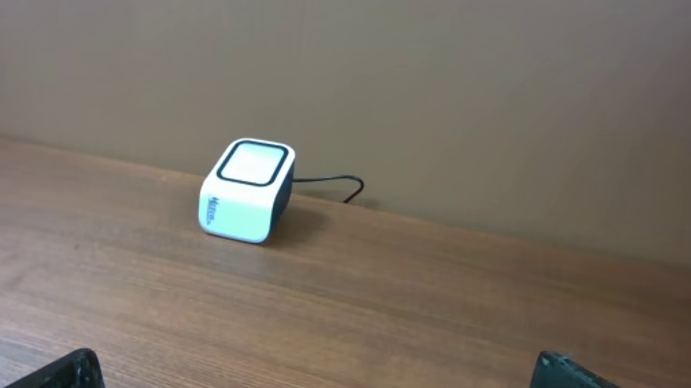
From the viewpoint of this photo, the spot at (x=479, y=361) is 0.381 meters away.
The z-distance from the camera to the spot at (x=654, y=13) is 0.521 meters.
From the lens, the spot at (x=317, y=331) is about 0.387 meters away.
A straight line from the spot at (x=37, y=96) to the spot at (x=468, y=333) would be 0.754 meters long.
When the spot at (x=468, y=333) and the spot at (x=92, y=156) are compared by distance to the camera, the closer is the spot at (x=468, y=333).
